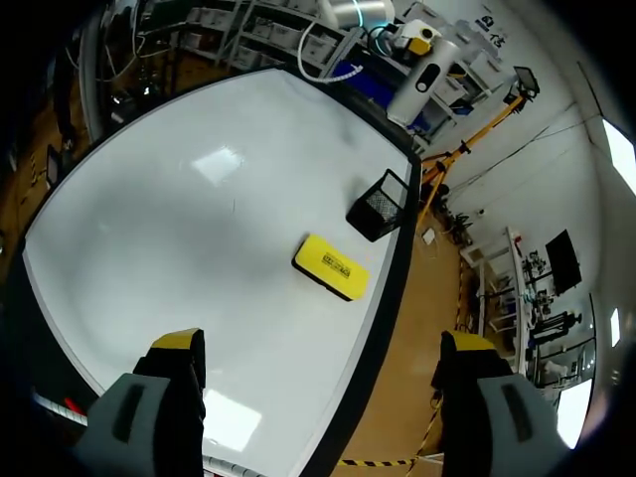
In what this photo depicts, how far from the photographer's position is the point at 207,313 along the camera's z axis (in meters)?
0.210

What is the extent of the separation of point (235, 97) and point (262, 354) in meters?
0.521

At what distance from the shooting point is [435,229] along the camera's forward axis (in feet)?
6.815

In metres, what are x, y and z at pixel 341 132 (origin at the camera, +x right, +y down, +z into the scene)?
(0.048, -0.291, 0.498)

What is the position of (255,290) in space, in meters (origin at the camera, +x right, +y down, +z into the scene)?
(-0.085, 0.060, 0.250)

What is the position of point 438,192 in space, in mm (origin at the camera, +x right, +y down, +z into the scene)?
(1174, -517, 1858)

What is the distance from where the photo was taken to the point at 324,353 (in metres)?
0.256

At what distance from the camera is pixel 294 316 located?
0.260 metres

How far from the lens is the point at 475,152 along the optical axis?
1763 mm

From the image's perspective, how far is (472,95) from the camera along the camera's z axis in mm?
1253

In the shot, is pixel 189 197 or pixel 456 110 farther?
pixel 456 110

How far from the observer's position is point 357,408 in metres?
0.240

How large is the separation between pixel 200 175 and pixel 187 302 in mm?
190

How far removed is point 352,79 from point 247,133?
1622 millimetres

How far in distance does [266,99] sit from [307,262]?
429 mm

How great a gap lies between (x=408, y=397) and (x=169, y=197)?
5.548 ft

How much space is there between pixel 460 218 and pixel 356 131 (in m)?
2.571

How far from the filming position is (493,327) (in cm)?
205.6

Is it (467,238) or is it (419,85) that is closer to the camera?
(419,85)

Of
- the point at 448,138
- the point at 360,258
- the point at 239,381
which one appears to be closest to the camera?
the point at 239,381

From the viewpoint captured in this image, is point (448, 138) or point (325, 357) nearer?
point (325, 357)

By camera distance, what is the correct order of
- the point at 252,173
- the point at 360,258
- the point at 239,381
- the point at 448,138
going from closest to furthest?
the point at 239,381, the point at 252,173, the point at 360,258, the point at 448,138

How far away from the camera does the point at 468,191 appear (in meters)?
2.143
